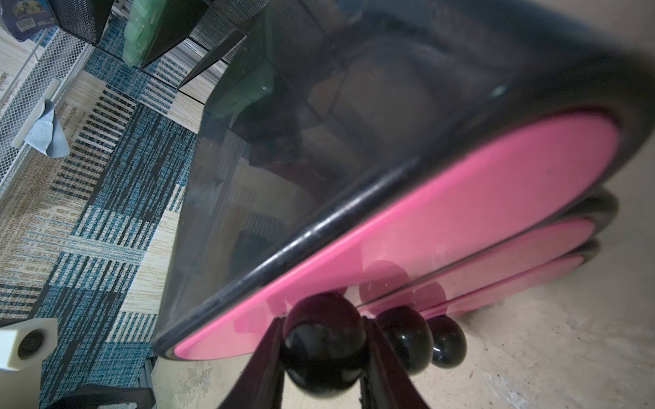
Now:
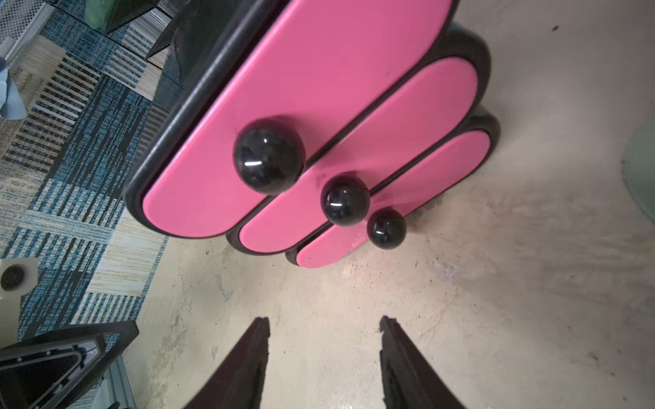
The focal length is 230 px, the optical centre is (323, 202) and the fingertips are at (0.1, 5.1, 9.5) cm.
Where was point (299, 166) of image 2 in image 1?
[358, 351]
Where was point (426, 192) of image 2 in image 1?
[487, 298]
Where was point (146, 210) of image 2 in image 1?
[177, 353]
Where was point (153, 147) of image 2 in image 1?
[185, 313]
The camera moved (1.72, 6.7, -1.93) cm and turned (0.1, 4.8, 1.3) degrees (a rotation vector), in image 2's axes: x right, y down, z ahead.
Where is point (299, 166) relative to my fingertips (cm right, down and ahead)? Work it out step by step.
In image 1: (358, 351)
Lens distortion: small
With the camera's turn undone = (358, 351) rotated by (-0.1, -4.8, -1.3) degrees = (342, 350)
Shift in y = 350 - 166 = 184 px
Pixels from centre = 350 - 202 = 148 px
Depth = (focal length * move down - pixels from centre * move ahead) / shift = (230 * 6.7 - 148 * (-1.93)) / 184 = (1541 - (-285.64)) / 184 = 1826.64 / 184 = 9.9 cm
Right of the camera = (x - centre x) * depth / focal length = (299 - 323) * 9.9 / 230 = -1.0 cm
Down from the camera = (y - centre y) * depth / focal length = (166 - 202) * 9.9 / 230 = -1.5 cm
From the fingertips = (right, down, depth) - fingertips = (-1.0, -1.5, 9.9) - (0.1, 5.1, 9.5) = (-1.1, -6.6, 0.4) cm
If I closed now, would that point be between the fingertips? no
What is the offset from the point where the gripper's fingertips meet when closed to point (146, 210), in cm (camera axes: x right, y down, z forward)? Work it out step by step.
In image 1: (177, 353)
Lens distortion: small
With the camera's turn undone = (177, 353) rotated by (-0.1, -4.8, -1.3) degrees = (152, 366)
Shift in y = 366 - 210 = 156 px
Pixels from centre = 366 - 202 = 164 px
Depth = (focal length * move down - pixels from centre * move ahead) / shift = (230 * 6.7 - 164 * (-1.93)) / 156 = (1541 - (-316.52)) / 156 = 1857.52 / 156 = 11.9 cm
Right of the camera = (x - centre x) * depth / focal length = (146 - 323) * 11.9 / 230 = -9.2 cm
Down from the camera = (y - centre y) * depth / focal length = (210 - 202) * 11.9 / 230 = 0.4 cm
From the fingertips = (right, down, depth) - fingertips = (-9.2, 0.4, 11.9) - (0.1, 5.1, 9.5) = (-9.3, -4.7, 2.4) cm
If I closed now, would that point be between the fingertips? no
